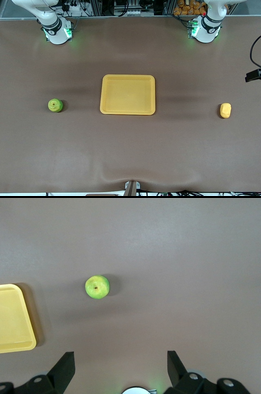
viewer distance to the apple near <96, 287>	51 centimetres.
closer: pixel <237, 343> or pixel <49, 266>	Pixel <49, 266>.
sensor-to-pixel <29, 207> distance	51 centimetres.
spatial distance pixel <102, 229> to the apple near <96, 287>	20 centimetres.
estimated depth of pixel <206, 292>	59 centimetres.
